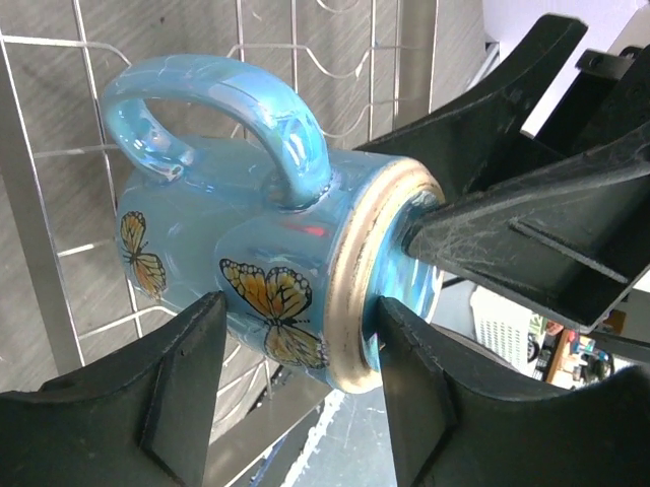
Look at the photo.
### From the camera, how far is the spot at (452, 106)?
[A] 9.8 cm
[B] 2.3 cm
[C] 4.8 cm
[D] 19.9 cm
[D] 19.9 cm

### Checking: how far is the spot at (397, 270) from my camera right now?
[A] 3.1 cm
[B] 6.6 cm
[C] 14.3 cm
[D] 1.4 cm
[C] 14.3 cm

### Give me the depth of the spot at (377, 191).
[A] 12.9 cm
[B] 23.7 cm
[A] 12.9 cm

### How far is the spot at (448, 427) from me, looking through this camera?
[A] 7.0 cm
[B] 14.3 cm
[A] 7.0 cm

### What's the 3D distance the spot at (452, 106) to the spot at (448, 427)?
[A] 62.8 cm
[B] 16.2 cm
[C] 31.9 cm
[B] 16.2 cm

### Which is closer to the camera if you compare the spot at (406, 372) and the spot at (112, 152)?
[A] the spot at (406, 372)
[B] the spot at (112, 152)
[A] the spot at (406, 372)

